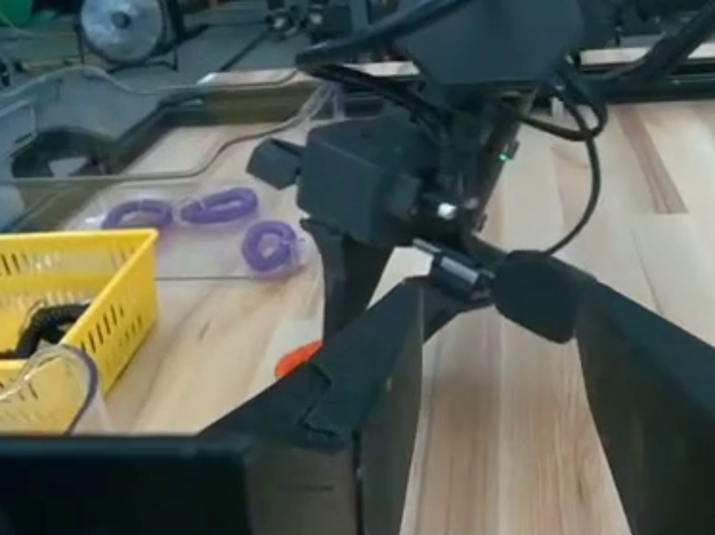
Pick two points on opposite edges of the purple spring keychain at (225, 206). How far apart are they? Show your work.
Real size ≈ 5.8 cm
Endpoints: (180, 218), (256, 199)
Apparent size = sqrt((256 - 180)^2 + (218 - 199)^2) = 78 px
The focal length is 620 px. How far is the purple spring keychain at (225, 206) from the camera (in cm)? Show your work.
Distance from the camera = focal length * real size / apparent size = 620 * 5.8 / 78 = 46.1 cm
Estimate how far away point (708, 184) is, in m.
0.47
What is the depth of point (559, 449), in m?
0.28
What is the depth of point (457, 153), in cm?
26.7
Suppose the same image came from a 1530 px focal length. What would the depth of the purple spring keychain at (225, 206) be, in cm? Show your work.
Distance from the camera = focal length * real size / apparent size = 1530 * 5.8 / 78 = 113.8 cm
